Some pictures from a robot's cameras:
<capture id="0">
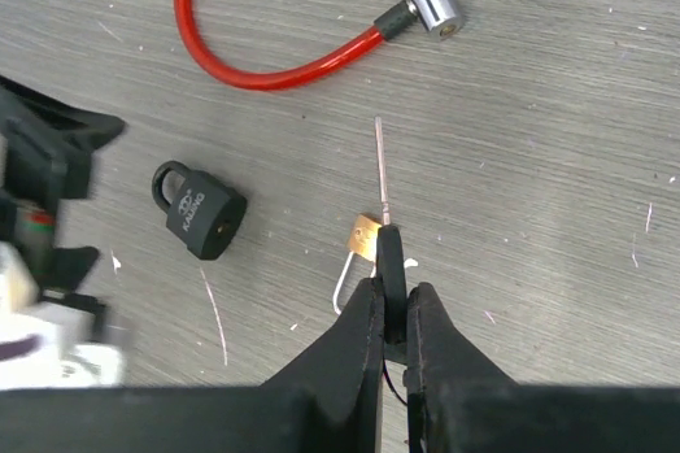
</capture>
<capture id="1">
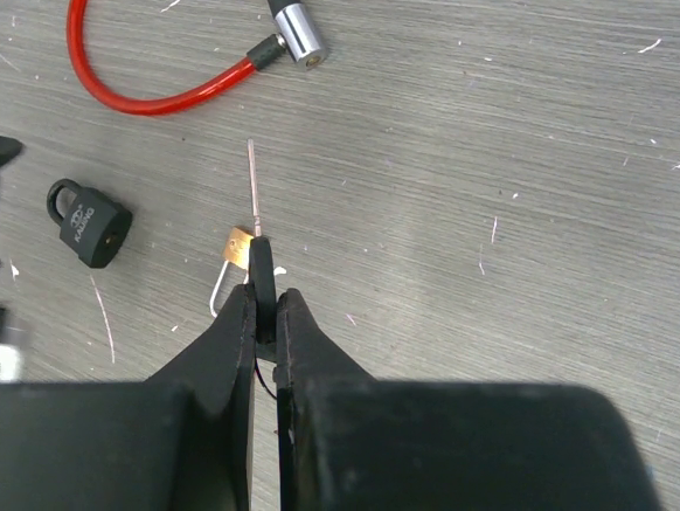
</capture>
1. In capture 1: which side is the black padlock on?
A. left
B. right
A. left
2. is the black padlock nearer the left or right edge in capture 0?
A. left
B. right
A. left
